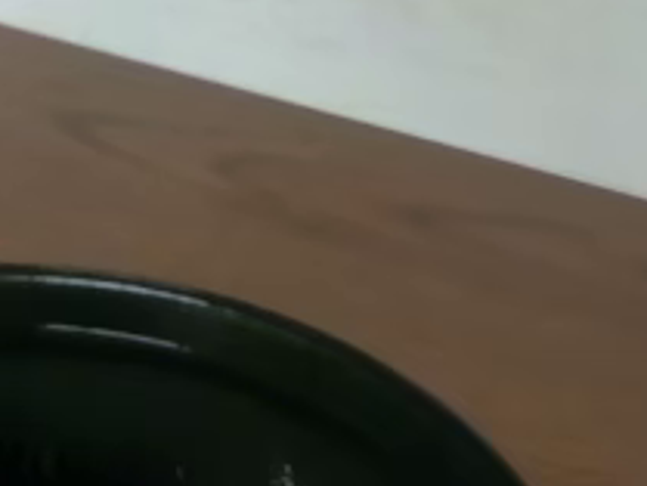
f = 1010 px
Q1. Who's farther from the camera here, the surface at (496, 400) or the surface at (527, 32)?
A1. surface at (527, 32)

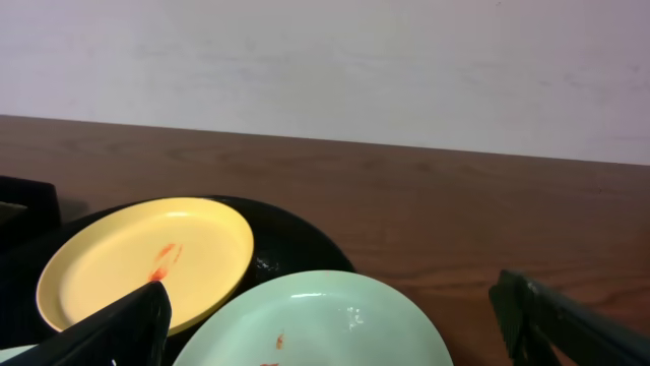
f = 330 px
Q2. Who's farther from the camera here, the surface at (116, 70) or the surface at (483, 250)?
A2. surface at (116, 70)

